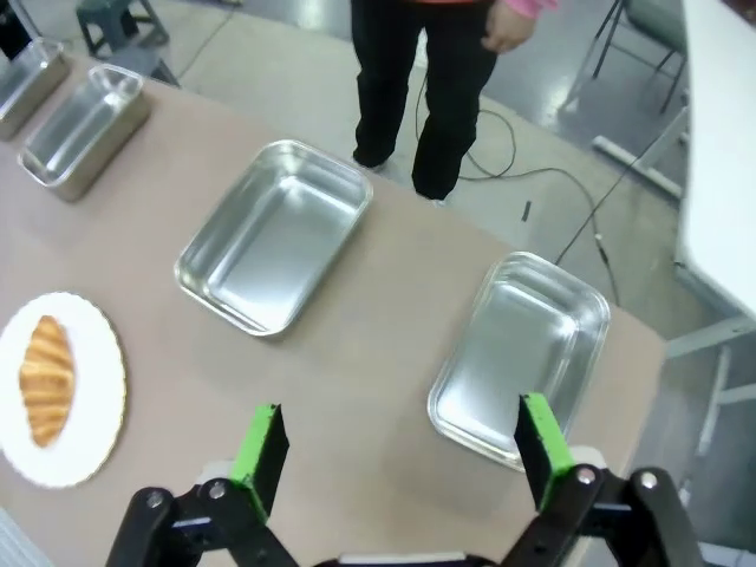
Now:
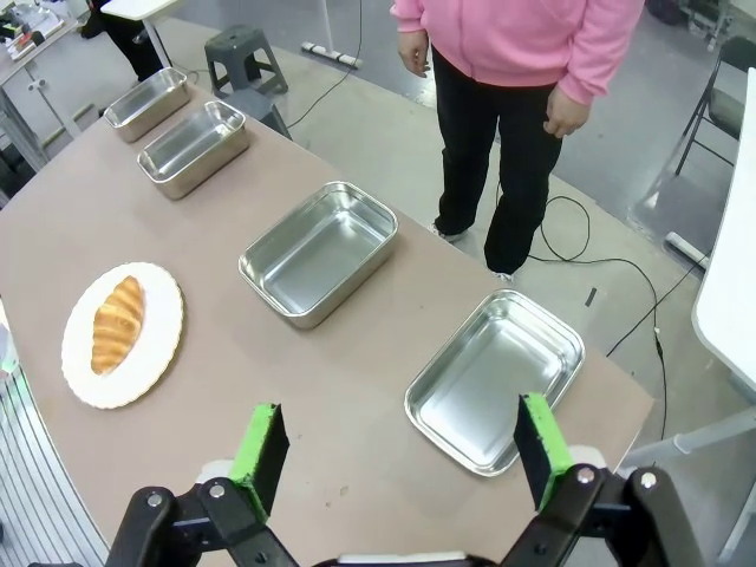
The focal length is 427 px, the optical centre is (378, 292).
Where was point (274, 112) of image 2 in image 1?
[161, 66]
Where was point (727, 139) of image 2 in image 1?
[641, 40]
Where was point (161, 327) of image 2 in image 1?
[98, 373]
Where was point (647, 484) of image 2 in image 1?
on the gripper
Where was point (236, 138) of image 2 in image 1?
[135, 108]
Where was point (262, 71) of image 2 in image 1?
[140, 24]
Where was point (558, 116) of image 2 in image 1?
[501, 31]
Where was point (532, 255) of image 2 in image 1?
[461, 176]
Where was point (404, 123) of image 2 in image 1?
[301, 54]
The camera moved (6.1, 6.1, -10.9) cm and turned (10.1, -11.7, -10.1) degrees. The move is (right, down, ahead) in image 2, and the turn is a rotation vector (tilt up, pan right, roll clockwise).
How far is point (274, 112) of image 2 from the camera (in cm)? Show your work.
In image 1: (161, 66)
Lens distortion: too large to triangulate
Depth by eye: about 147.5 cm
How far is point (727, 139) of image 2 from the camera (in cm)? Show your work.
In image 1: (641, 40)
Lens distortion: too large to triangulate
Depth by eye: about 188.6 cm
